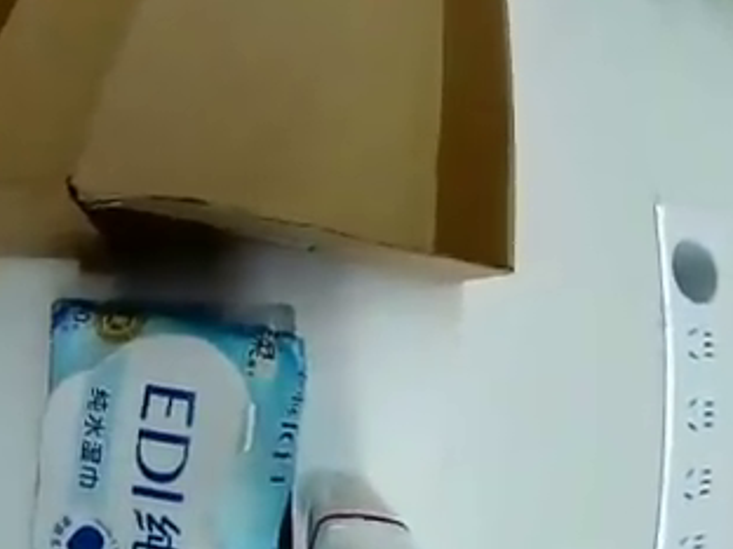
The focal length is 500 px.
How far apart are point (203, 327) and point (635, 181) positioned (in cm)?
25.2

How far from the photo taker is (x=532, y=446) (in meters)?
0.222

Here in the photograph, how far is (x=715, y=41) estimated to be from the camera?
32.3 cm

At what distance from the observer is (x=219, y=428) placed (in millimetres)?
146

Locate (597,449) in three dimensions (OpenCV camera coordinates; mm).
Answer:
(120, 89, 226)

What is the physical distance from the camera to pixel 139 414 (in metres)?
0.141

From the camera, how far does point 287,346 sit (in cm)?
17.2

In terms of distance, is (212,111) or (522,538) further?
(522,538)

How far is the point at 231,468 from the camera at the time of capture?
0.144 meters

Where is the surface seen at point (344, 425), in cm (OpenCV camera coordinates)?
(-1.0, 6.7, 21.2)

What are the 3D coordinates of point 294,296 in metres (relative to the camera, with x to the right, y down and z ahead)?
(-0.032, 0.010, 0.222)

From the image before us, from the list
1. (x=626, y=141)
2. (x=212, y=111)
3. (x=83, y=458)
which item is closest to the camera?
(x=83, y=458)

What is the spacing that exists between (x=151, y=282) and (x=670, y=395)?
28.1cm

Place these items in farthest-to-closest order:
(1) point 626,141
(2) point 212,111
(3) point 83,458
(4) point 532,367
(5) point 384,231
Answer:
(1) point 626,141 → (4) point 532,367 → (5) point 384,231 → (2) point 212,111 → (3) point 83,458

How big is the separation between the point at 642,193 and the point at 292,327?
21.7 cm

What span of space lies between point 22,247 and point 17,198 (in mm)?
75

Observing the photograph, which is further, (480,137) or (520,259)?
(520,259)

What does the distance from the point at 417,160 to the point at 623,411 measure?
0.555 feet

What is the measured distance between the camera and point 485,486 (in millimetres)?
215

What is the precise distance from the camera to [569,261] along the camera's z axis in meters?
0.247

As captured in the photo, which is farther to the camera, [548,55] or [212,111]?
[548,55]

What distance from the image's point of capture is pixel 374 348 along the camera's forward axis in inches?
8.73
